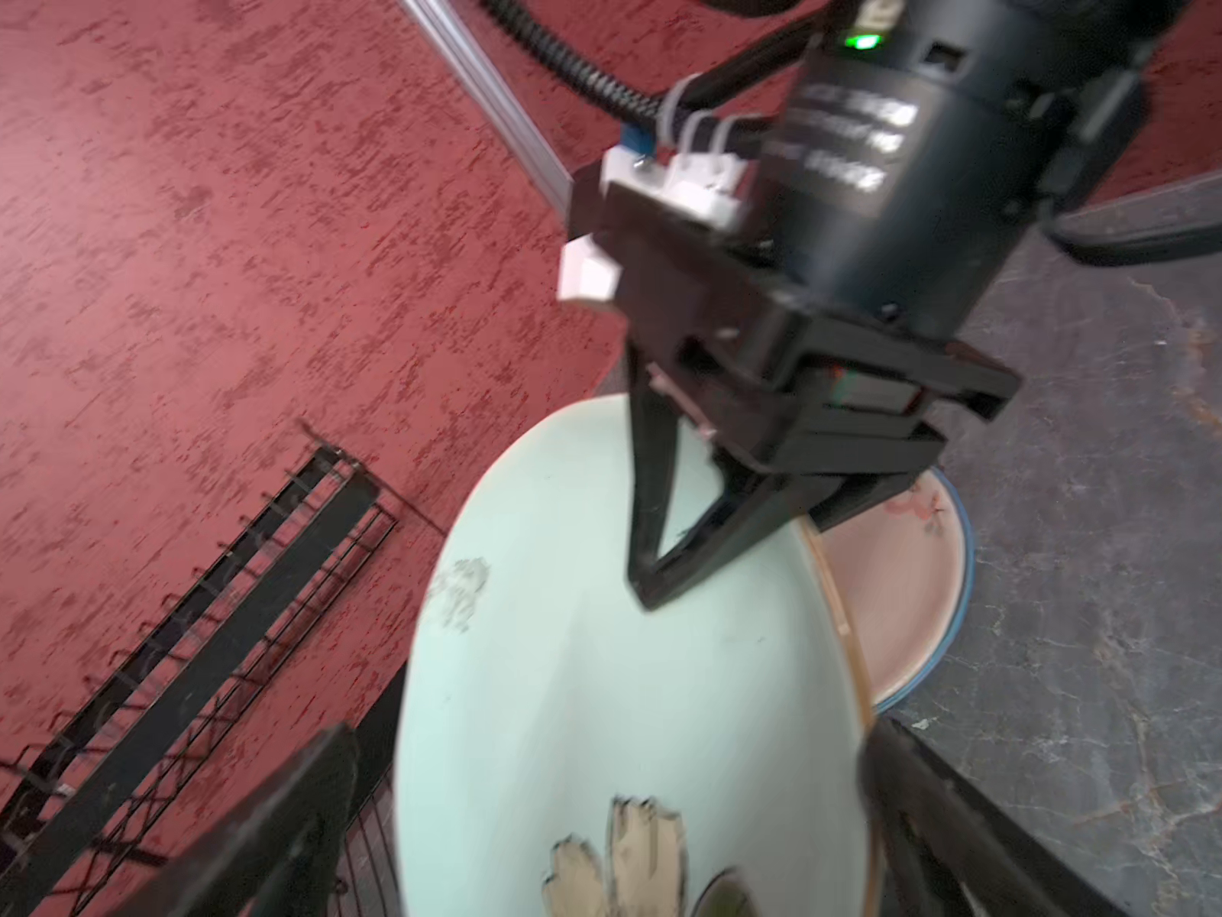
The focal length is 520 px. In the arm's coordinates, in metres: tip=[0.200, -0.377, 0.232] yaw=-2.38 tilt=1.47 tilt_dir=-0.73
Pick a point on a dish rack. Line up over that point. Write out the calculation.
Dish rack: pixel (107, 775)
Spot straight below the gripper: (744, 857)
Gap right in the image: about -0.239 m
Gap up in the image: about 0.059 m
Image right, in the arm's axes = (cos(yaw), sin(yaw)) = (cos(-2.38), sin(-2.38)) = (-0.724, -0.690)
Image up, in the arm's axes = (-sin(yaw), cos(yaw)) = (0.690, -0.724)
Move = gap right * image right + gap up * image up = -0.239 * (-0.724, -0.690) + 0.059 * (0.690, -0.724) = (0.214, 0.122) m
New position = tip + move = (0.200, -0.377) + (0.214, 0.122) = (0.414, -0.255) m
Distance to move = sqrt(0.214^2 + 0.122^2) = 0.246 m
Lined up to begin with (within 0.02 m)? 0.246 >= 0.02, so no
